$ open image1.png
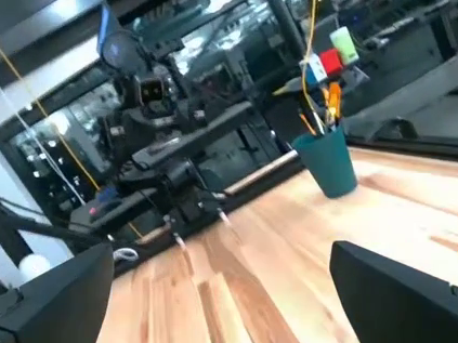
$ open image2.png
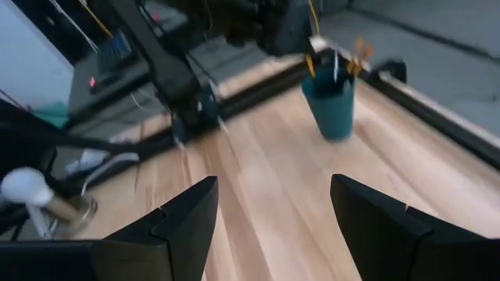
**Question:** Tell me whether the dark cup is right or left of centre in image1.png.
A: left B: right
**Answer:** B

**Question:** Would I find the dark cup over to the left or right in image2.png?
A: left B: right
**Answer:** B

